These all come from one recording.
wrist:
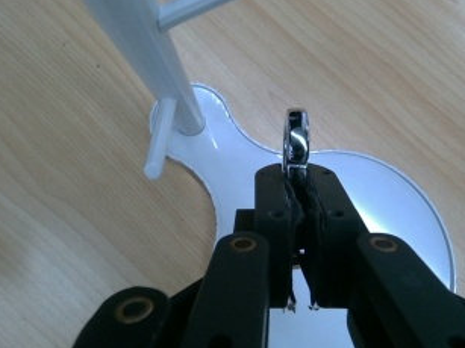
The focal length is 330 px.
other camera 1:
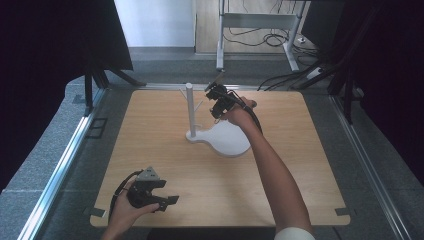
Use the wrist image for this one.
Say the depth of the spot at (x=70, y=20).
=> Around 0.267 m.
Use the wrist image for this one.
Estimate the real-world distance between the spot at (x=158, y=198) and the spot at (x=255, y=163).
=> Around 0.075 m.
